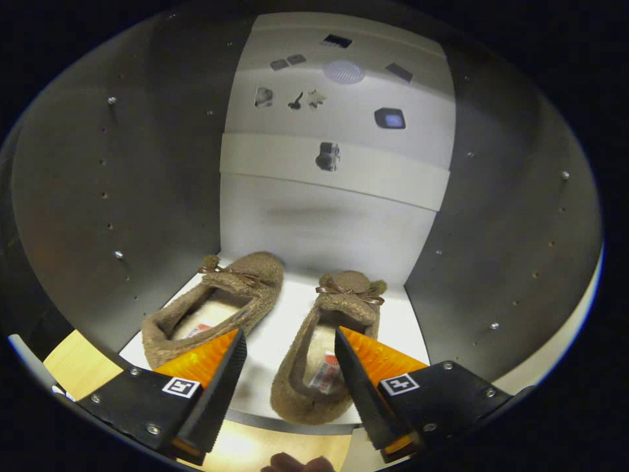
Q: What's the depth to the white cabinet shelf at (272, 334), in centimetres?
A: 20.3 centimetres
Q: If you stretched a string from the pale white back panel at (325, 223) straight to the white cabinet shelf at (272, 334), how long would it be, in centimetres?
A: 19.6 centimetres
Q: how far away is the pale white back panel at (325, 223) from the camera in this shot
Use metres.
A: 0.324 metres
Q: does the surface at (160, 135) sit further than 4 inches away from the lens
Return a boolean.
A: true
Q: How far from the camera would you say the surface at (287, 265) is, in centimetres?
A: 36.0 centimetres
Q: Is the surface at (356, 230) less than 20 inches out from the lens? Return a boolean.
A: true
